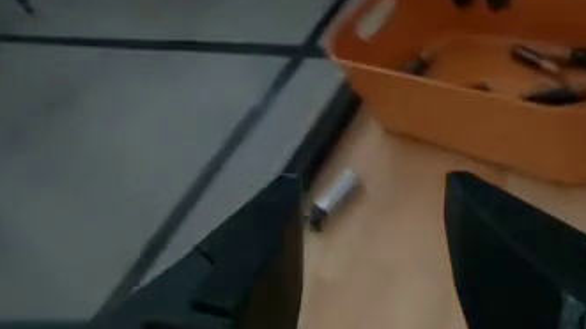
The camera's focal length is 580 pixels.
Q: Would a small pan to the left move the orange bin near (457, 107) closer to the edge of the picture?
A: yes
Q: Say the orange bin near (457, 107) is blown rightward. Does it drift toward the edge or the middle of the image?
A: the edge
